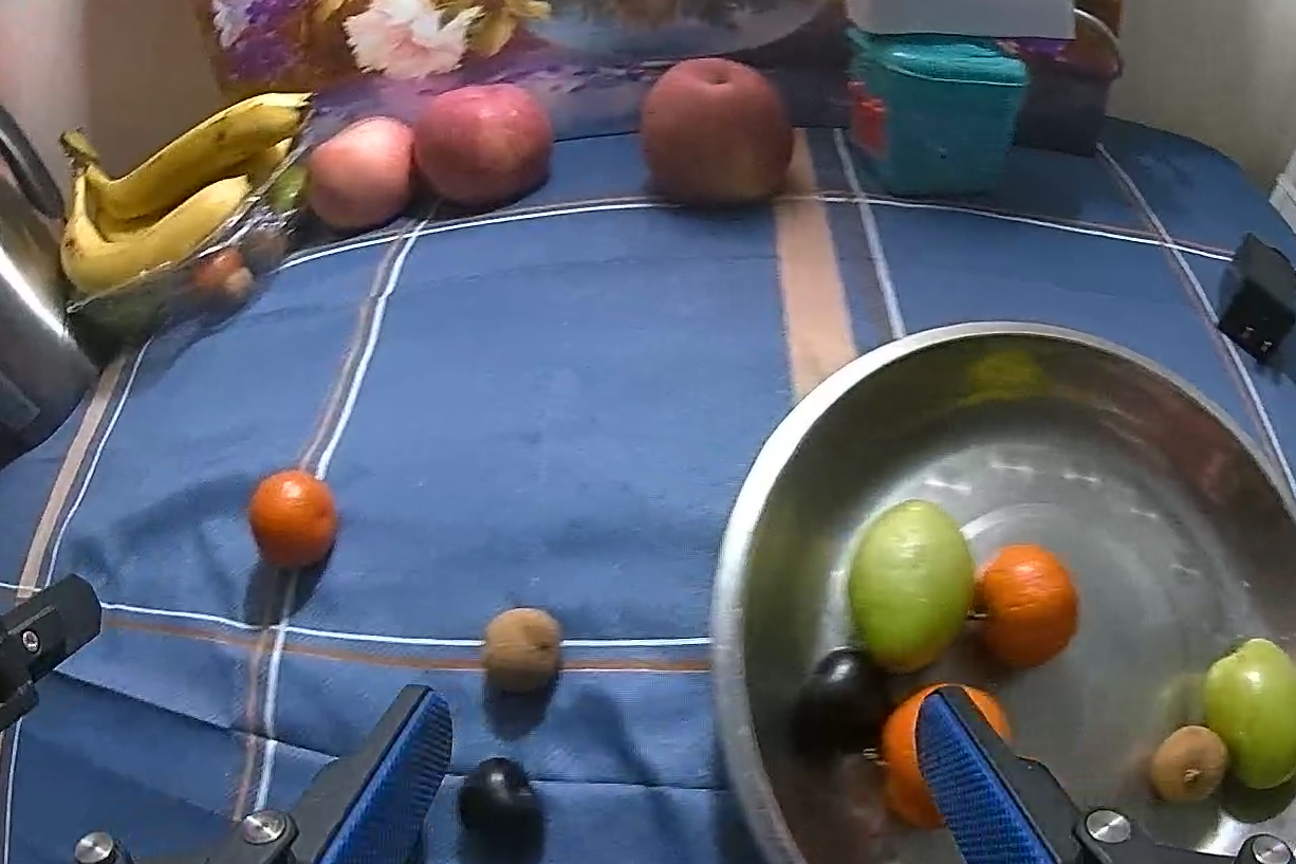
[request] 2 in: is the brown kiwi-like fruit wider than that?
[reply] no
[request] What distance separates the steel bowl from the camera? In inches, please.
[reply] 7.9 in
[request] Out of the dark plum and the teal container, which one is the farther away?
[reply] the teal container
